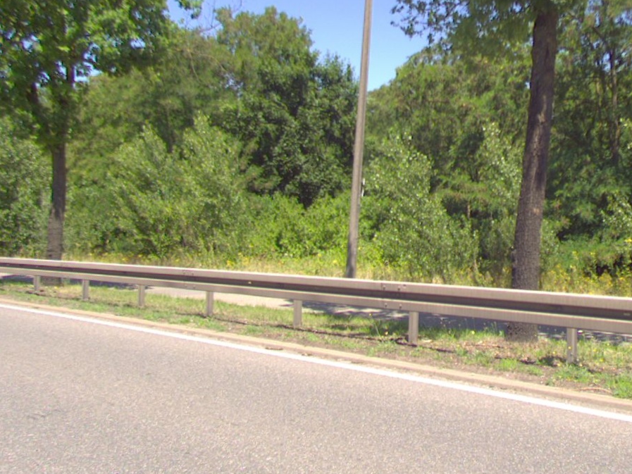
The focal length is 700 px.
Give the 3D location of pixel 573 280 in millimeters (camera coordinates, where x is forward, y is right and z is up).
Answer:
(11827, 4485, -754)

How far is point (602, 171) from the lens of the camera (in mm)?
19338

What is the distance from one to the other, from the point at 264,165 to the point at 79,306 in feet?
72.1

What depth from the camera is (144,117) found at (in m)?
33.3

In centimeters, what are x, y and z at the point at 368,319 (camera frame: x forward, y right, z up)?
(1078, 83, -122)

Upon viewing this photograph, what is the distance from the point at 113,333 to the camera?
996cm

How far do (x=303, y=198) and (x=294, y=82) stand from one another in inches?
205

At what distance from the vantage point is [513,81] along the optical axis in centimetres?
2175

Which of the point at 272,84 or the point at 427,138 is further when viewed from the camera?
the point at 272,84

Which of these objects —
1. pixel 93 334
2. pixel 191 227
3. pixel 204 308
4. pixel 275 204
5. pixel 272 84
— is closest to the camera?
pixel 93 334

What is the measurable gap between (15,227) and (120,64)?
19524mm

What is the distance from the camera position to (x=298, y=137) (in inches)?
1297

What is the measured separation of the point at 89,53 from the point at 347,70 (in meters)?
20.2

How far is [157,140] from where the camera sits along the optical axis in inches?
1135

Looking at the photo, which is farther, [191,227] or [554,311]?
[191,227]

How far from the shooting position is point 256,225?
27.0 meters

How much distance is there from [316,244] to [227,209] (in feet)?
11.0

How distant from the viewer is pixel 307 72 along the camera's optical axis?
33369 millimetres

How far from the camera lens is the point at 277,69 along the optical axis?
116 feet

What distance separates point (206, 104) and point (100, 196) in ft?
21.0

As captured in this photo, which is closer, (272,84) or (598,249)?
(598,249)

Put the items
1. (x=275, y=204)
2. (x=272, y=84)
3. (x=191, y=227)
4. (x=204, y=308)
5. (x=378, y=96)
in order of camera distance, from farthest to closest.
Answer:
(x=378, y=96)
(x=272, y=84)
(x=275, y=204)
(x=191, y=227)
(x=204, y=308)

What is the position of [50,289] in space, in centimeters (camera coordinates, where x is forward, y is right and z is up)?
(1625, -565, -107)
